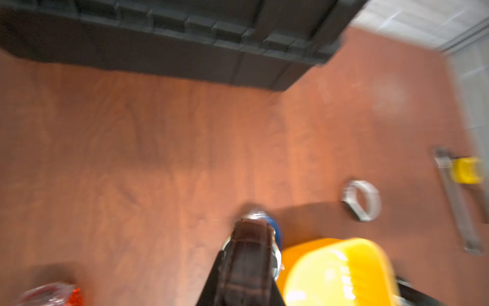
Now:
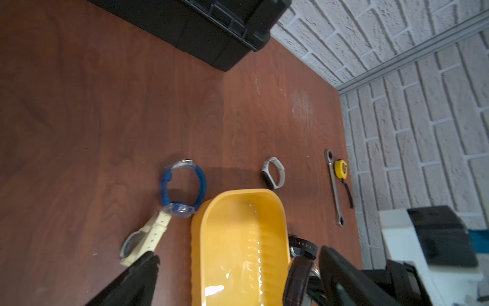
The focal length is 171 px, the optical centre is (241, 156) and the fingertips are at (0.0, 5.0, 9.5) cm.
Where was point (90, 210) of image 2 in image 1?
[179, 276]
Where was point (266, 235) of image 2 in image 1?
[362, 296]
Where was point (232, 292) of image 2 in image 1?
out of view
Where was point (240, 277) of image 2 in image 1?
out of view
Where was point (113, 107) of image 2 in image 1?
[184, 171]
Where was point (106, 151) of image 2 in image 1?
[184, 216]
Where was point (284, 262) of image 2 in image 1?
out of view
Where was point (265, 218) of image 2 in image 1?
[359, 275]
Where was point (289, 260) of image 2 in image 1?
out of view
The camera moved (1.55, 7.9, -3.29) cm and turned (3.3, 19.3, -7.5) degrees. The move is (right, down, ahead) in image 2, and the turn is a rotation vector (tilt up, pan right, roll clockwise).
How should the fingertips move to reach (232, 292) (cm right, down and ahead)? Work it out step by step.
Match in image 1: out of view, so can't triangulate
Depth ≈ 28.2 cm
Right of the camera ≈ -1.5 cm
Down from the camera ≈ 21.1 cm
From the fingertips = (right, down, depth) − fingertips = (-1.5, 21.1, 28.2) − (0.0, 5.0, 9.5) = (-1.5, 16.1, 18.7) cm
Between the fingers? no
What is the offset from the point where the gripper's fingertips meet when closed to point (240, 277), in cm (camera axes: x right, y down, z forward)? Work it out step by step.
Match in image 1: out of view, so can't triangulate
Depth ≈ 29.6 cm
Right of the camera ≈ -0.1 cm
Down from the camera ≈ 19.6 cm
From the fingertips = (right, down, depth) − fingertips = (-0.1, 19.6, 29.6) − (0.0, 5.0, 9.5) = (-0.1, 14.6, 20.1) cm
Between the fingers? no
